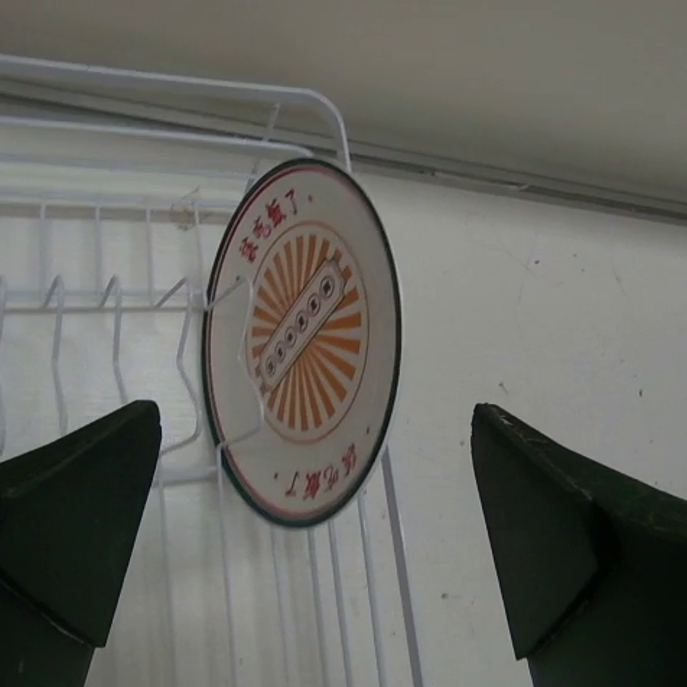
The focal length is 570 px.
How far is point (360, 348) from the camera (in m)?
0.245
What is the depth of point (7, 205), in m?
0.349
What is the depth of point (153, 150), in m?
0.392
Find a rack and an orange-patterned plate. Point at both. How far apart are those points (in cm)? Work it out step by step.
Rack: pixel (44, 285), depth ≈ 34.3 cm
Orange-patterned plate: pixel (319, 339), depth ≈ 27.3 cm
Gap in the image plane ≈ 17.3 cm
Depth gap = 34.3 - 27.3 = 7.0 cm
Total distance = √(gap in the image plane² + depth gap²) = √(17.3² + 7.0²) = 18.7 cm
